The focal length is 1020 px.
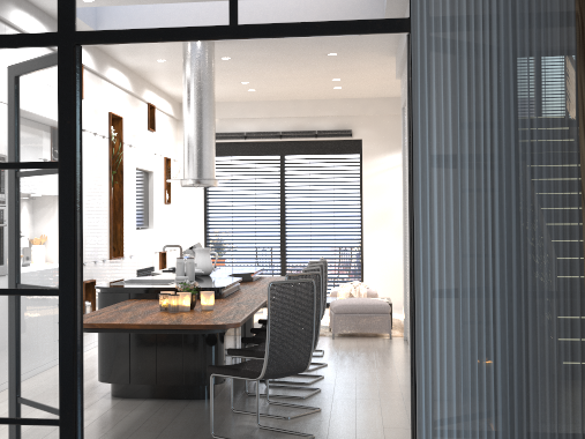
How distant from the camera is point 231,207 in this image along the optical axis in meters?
17.0

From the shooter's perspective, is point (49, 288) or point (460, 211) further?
point (49, 288)

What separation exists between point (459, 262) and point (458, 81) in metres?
0.64

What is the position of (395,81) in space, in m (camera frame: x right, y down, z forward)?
(1.43, -1.94, 14.59)

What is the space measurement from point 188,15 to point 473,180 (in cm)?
128

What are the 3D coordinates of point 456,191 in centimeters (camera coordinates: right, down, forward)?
(58, -10, 371)

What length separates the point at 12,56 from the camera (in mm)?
4068

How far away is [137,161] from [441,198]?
10.3 metres

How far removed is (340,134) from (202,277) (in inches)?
304

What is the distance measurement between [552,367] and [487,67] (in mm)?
1070

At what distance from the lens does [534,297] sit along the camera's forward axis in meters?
3.69

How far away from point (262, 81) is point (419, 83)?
35.2ft

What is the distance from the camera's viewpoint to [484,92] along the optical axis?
12.2 ft

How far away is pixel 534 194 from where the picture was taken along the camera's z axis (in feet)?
12.0

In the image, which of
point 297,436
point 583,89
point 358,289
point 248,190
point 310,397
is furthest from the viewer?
point 248,190

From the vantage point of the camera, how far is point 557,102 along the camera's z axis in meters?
3.67

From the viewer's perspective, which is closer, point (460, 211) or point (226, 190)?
point (460, 211)

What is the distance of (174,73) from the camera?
13337mm

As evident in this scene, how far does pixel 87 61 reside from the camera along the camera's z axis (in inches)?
426

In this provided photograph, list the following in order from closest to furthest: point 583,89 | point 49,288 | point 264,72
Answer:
point 583,89 < point 49,288 < point 264,72

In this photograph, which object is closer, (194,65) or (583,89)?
(583,89)

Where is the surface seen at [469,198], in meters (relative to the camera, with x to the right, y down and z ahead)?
(0.62, -0.08, 3.71)

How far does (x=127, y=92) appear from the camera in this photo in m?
13.0
